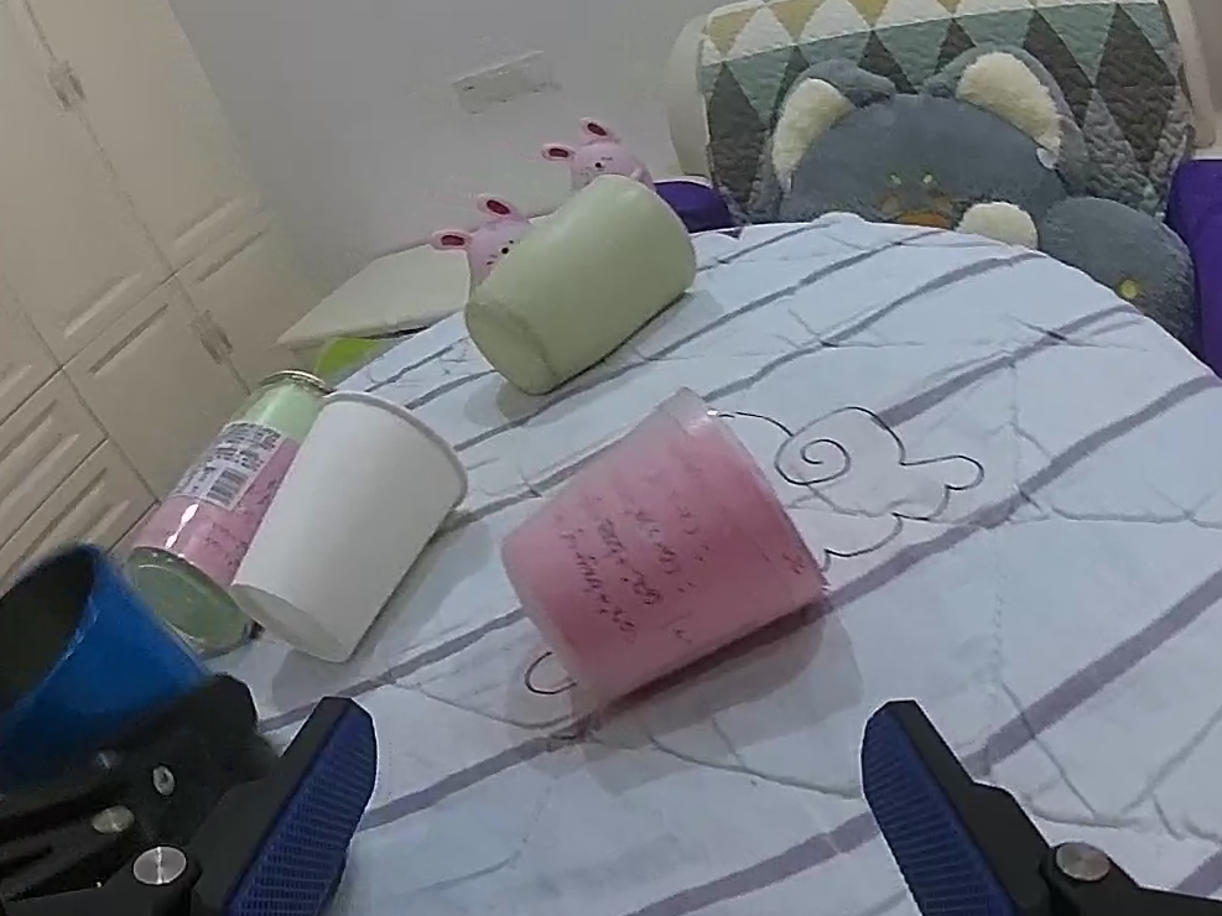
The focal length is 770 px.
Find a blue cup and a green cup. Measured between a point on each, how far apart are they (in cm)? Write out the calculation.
Blue cup: pixel (67, 669), depth ≈ 12.3 cm
Green cup: pixel (581, 297), depth ≈ 35.1 cm
Difference in the image plane ≈ 16.3 cm
Depth difference = 35.1 - 12.3 = 22.8 cm
Distance = √(difference in the image plane² + depth difference²) = √(16.3² + 22.8²) = 28.0 cm
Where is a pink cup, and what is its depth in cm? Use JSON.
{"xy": [661, 551], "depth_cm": 18.4}
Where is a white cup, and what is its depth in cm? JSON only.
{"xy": [352, 520], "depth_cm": 26.4}
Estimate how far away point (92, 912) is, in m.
0.060
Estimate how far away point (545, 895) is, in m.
0.172
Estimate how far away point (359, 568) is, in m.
0.264
